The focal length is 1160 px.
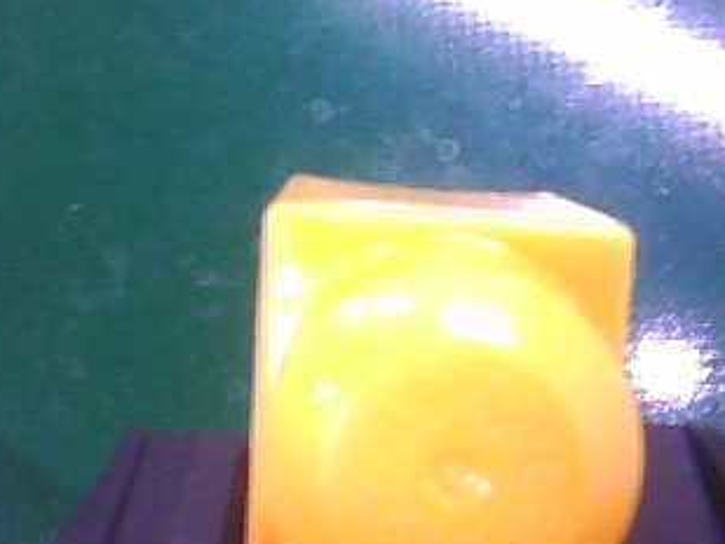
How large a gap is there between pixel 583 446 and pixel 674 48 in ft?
1.098

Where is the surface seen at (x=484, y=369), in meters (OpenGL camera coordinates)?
(0.008, -0.007, -0.081)

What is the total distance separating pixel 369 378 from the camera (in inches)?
3.24

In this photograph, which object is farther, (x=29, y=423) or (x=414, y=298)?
(x=29, y=423)

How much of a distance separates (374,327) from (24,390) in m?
0.271

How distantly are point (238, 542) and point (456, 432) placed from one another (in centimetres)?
2.9

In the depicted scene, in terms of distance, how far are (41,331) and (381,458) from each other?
28.0 centimetres

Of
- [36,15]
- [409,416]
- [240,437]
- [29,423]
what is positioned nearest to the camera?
[409,416]

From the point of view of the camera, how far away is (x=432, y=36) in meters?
0.388

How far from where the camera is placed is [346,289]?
91 millimetres

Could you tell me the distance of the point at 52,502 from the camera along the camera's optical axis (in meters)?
0.323

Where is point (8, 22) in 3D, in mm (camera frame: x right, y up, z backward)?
(-114, 81, -380)

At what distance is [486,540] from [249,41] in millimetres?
319

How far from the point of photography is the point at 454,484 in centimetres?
8.1

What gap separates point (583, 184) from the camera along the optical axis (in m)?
0.372

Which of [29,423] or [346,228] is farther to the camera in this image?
[29,423]

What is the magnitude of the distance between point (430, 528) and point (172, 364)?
0.880 feet

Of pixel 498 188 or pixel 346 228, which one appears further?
pixel 498 188

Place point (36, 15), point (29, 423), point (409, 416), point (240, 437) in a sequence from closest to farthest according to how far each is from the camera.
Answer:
point (409, 416) < point (240, 437) < point (29, 423) < point (36, 15)

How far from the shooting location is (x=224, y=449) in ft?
0.361

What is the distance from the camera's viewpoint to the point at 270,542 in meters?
0.093

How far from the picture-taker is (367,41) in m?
0.386

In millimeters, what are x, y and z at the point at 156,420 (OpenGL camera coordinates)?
(-58, -42, -337)
